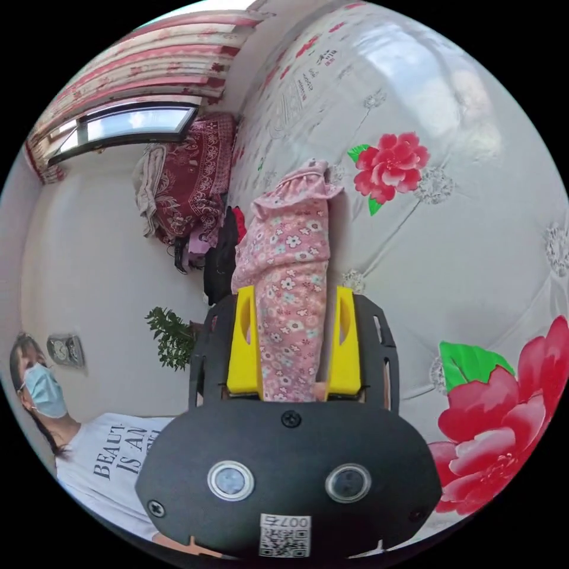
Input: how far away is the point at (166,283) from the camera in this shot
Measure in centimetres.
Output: 112.8 centimetres
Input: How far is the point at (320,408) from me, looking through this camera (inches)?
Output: 1.8 inches
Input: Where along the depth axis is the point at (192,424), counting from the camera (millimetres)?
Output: 40 millimetres
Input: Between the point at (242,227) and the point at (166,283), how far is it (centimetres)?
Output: 103.9 centimetres
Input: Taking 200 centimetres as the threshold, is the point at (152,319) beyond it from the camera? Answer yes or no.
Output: no
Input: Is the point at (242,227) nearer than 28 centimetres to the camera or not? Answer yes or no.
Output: no
